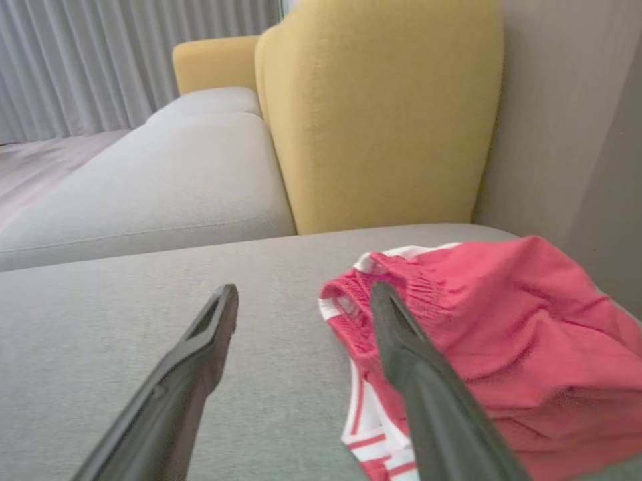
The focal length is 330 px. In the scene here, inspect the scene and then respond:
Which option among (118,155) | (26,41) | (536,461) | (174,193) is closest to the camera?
(536,461)

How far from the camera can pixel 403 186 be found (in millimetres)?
532

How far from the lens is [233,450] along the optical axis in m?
0.18

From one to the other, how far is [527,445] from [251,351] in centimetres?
18.5

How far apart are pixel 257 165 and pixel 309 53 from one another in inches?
14.70

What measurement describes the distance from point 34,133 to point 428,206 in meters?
4.25

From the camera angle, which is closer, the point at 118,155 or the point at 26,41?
the point at 118,155

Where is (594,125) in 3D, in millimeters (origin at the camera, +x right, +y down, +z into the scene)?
(316, -133, 401)

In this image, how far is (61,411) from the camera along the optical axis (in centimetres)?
20.3

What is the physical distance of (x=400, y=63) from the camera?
451 mm

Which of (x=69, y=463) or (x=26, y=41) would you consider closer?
(x=69, y=463)

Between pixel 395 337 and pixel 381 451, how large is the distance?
0.14 meters

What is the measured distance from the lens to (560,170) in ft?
1.47

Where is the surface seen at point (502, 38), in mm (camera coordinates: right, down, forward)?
(244, -272, 471)

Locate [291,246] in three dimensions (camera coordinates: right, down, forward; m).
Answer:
(-0.038, 0.007, 0.411)

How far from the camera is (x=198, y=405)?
71 millimetres

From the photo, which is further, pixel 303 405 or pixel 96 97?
pixel 96 97

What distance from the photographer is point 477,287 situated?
180 millimetres

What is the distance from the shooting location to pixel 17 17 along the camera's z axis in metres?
2.77

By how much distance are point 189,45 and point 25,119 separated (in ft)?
6.91

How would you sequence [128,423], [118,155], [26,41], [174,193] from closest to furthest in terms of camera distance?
[128,423]
[174,193]
[118,155]
[26,41]

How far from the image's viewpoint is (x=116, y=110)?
10.778 ft

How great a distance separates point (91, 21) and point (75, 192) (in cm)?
334.6
